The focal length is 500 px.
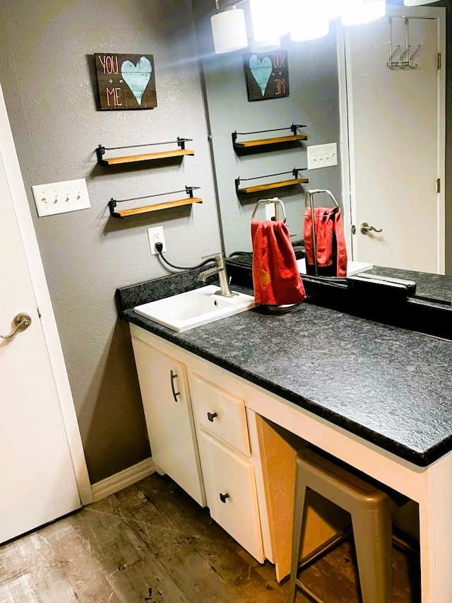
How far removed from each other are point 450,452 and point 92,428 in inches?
61.6

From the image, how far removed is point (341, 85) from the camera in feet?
5.36

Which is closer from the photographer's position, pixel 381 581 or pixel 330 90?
pixel 381 581

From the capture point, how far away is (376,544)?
4.07 feet

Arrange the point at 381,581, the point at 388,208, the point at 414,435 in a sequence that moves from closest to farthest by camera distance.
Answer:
the point at 414,435 < the point at 381,581 < the point at 388,208

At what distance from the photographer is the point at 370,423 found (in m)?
1.07

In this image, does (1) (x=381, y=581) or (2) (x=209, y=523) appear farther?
(2) (x=209, y=523)

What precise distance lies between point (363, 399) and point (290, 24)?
143cm

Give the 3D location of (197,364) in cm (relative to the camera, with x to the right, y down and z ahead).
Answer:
(-10, 22, 170)

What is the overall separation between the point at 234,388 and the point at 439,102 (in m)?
0.99

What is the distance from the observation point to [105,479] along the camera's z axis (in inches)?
87.8

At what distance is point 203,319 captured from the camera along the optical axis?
6.05 feet

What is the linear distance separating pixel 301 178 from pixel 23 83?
109cm

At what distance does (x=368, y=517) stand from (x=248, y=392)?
46 cm

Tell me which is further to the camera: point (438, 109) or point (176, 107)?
point (176, 107)

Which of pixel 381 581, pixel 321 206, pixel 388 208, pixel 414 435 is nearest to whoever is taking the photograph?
pixel 414 435

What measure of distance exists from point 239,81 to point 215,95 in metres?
0.12

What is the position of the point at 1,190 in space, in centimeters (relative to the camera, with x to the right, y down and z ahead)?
(-80, -40, 176)

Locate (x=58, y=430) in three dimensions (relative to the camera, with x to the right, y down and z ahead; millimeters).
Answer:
(-695, 536, 2053)

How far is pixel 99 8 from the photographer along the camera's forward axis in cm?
188

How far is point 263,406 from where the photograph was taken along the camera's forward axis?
1.42m

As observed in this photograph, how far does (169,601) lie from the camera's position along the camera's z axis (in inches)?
64.7

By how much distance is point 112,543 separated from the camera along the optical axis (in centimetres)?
194
